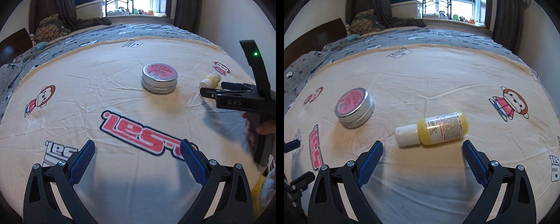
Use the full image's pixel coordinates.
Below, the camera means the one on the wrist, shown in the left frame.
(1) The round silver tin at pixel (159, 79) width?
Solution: 6.5 cm
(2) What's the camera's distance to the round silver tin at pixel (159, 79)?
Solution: 16.8 cm
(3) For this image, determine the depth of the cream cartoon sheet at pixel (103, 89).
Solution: 19.1 cm
